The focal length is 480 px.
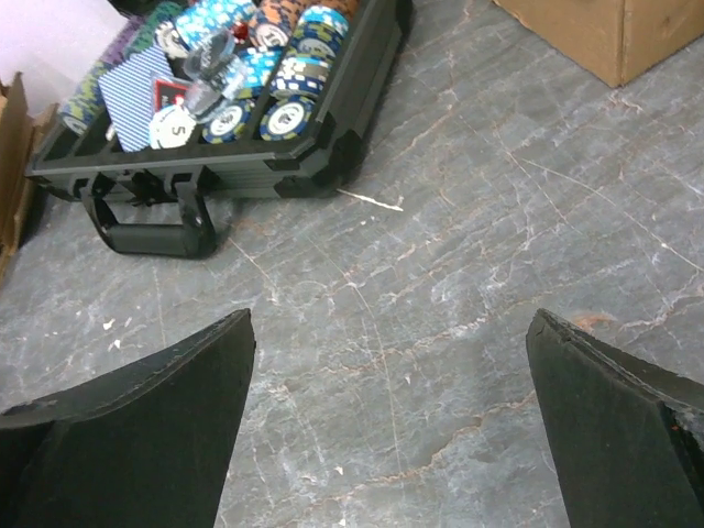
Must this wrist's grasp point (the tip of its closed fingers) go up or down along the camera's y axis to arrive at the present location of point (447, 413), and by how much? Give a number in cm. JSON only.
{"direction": "down", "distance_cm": 5.6}

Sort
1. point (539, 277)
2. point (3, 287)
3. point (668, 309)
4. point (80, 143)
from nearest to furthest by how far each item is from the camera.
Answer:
point (668, 309) < point (539, 277) < point (80, 143) < point (3, 287)

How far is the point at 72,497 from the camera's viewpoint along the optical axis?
0.227ft

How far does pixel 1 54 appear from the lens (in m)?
0.606

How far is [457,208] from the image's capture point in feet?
0.933

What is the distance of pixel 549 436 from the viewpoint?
124mm

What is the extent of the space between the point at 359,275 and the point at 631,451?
223 mm

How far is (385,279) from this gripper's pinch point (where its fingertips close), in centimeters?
13.7

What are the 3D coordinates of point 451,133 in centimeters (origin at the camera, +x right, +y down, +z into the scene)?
(6.8, -8.8, 31.6)

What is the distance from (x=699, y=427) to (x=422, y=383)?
187mm

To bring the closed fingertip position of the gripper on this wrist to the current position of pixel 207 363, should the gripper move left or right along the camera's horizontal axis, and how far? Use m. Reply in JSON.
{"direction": "left", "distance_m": 0.046}

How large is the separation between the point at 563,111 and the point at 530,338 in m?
0.195

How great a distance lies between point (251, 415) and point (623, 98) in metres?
0.288

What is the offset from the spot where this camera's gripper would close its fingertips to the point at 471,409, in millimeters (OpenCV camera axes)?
(46, 53, 76)

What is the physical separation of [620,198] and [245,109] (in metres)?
0.249

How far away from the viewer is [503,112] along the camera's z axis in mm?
303

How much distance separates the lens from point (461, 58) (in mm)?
347

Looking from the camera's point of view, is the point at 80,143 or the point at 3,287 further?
the point at 3,287

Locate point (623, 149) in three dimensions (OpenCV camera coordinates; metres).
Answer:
(0.150, -0.064, 0.250)

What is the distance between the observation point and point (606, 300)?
217mm

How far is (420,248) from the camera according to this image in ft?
0.932

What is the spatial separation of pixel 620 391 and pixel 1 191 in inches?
23.81

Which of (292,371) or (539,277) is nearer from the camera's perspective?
(539,277)

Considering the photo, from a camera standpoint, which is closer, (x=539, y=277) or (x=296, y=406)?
(x=539, y=277)

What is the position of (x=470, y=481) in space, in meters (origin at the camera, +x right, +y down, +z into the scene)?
(0.054, 0.099, 0.211)

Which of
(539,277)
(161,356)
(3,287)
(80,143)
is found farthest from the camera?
(3,287)

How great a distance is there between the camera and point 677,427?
0.066m
